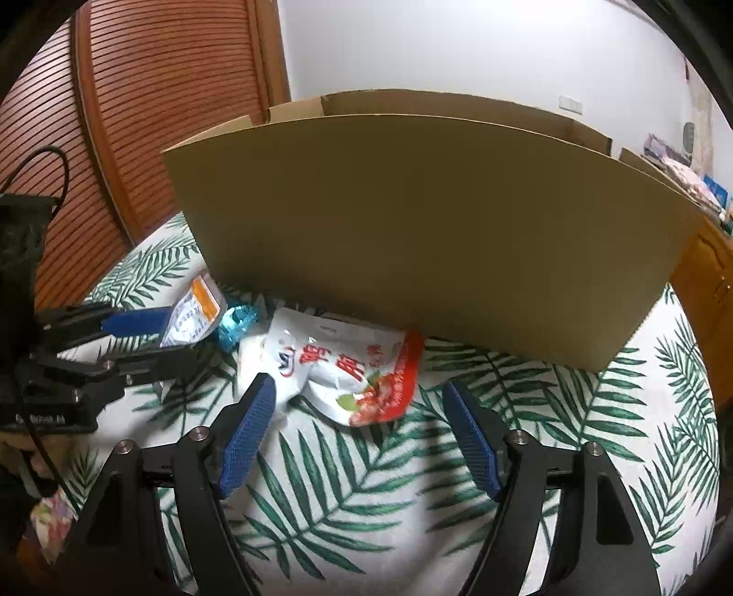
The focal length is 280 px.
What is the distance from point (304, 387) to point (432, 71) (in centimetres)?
194.6

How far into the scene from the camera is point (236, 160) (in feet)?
0.400

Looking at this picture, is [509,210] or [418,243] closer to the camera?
[509,210]

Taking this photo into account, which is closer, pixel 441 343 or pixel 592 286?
pixel 592 286

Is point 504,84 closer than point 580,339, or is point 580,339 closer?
point 580,339

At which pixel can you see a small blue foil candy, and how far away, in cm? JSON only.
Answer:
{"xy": [236, 323], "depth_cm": 17.3}

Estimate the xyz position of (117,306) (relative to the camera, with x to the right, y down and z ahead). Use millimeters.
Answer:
(-256, 2, 218)

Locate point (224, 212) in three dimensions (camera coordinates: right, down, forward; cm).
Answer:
(-8.4, -5.8, 15.6)

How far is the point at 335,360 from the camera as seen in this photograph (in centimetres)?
14.4

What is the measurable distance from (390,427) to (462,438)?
0.049m

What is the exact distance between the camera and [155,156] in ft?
1.843

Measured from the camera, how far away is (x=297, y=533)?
93 millimetres

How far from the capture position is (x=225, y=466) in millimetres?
63

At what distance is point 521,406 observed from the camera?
0.127 metres

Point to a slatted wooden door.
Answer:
[137, 114]

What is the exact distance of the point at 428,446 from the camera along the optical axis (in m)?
0.120

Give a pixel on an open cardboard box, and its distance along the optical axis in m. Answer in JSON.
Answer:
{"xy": [435, 239], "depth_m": 0.116}

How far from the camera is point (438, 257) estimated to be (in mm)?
123

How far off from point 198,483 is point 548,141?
145 millimetres

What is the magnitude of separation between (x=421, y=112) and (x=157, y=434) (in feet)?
1.236
